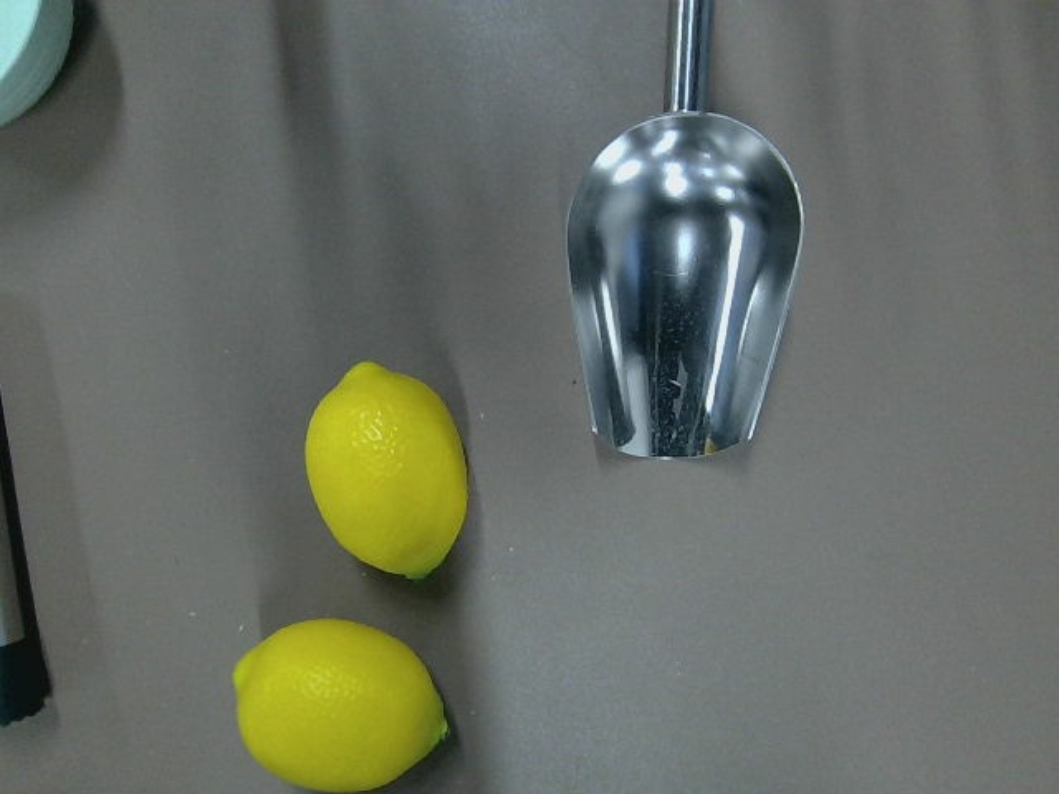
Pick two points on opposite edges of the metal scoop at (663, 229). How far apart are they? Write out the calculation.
True size ≈ 9.8 cm
Opposite edges: (566, 229), (803, 229)
Apparent size = 803 − 566 = 237 px
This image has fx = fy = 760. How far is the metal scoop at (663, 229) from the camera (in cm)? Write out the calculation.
Depth = focal length × true size ÷ apparent size = 760 × 9.8 ÷ 237 = 31.4 cm
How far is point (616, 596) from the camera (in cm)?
35.6
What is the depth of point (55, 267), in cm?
36.7
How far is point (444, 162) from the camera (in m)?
0.358
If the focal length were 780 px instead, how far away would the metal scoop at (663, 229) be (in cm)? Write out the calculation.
Depth = focal length × true size ÷ apparent size = 780 × 9.8 ÷ 237 = 32.3 cm
